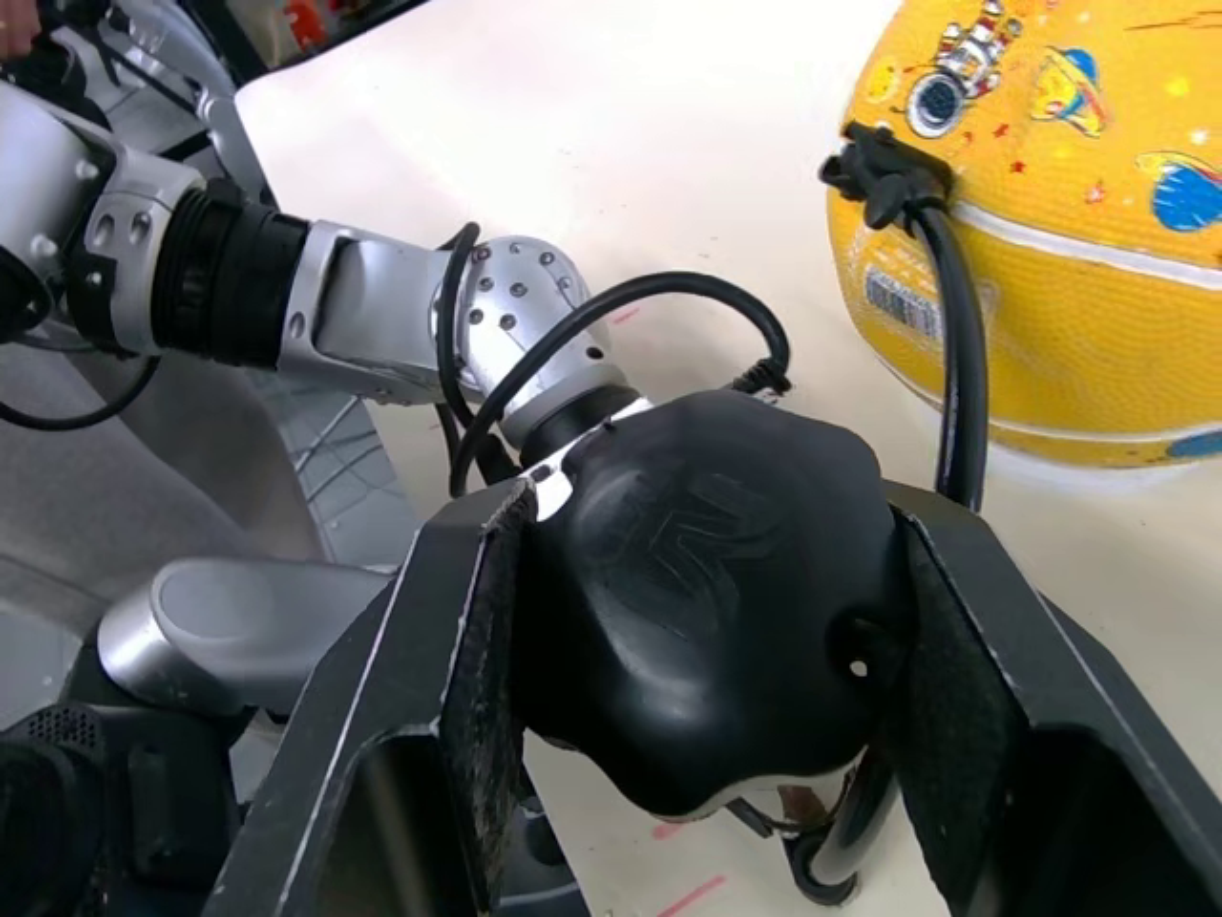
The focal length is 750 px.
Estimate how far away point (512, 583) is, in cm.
8.4
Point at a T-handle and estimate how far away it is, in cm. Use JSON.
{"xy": [699, 591], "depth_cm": 7.4}
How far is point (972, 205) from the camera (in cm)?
18.8
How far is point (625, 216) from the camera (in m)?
0.410
